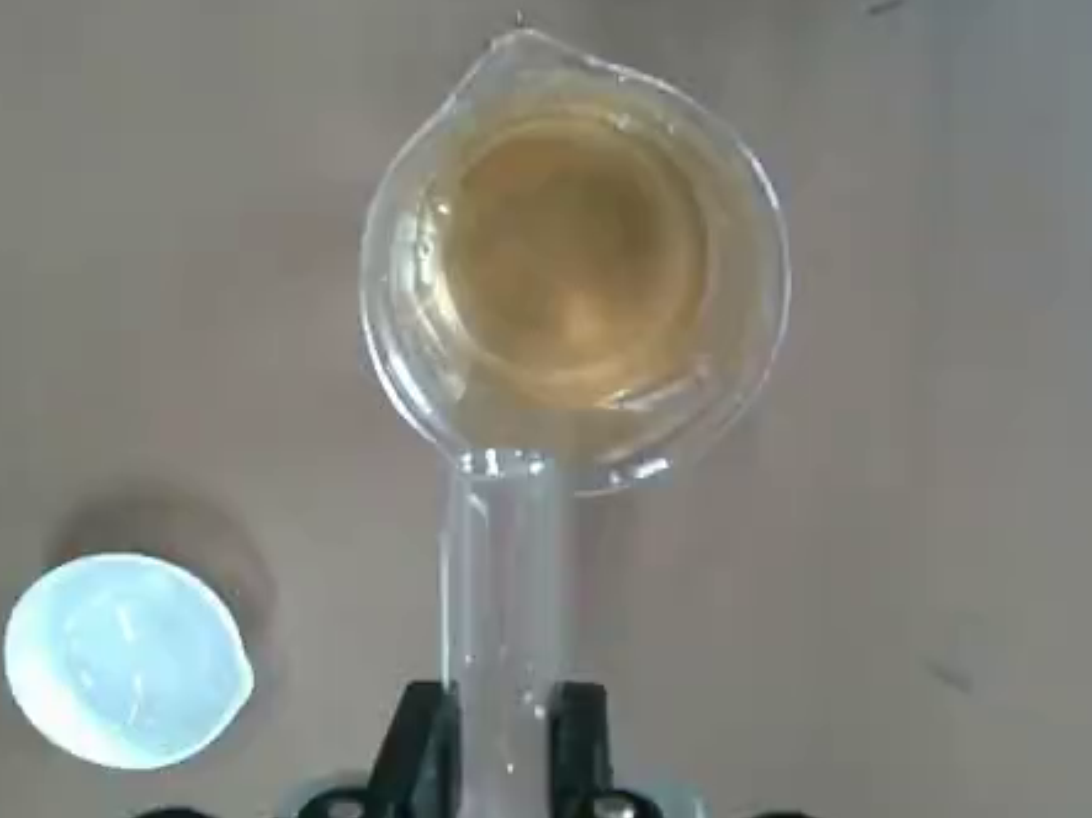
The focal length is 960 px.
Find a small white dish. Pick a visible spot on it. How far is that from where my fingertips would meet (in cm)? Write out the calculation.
Where the fingertips would meet: at (508, 732), depth ~ 15.6 cm
Small white dish: at (129, 668), depth ~ 27.2 cm
Forward = object depth - fingertip depth = 27.2 - 15.6 = 11.6 cm
Right of the fingertips ~ -11.4 cm
Down from the fingertips ~ 2.0 cm
Total distance = sqrt(forward**2 + right**2 + down**2) = sqrt(11.6**2 + (-11.4)**2 + 2.0**2) = 16.4 cm
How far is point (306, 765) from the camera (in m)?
0.306
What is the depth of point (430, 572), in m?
0.289
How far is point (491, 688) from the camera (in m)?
0.151
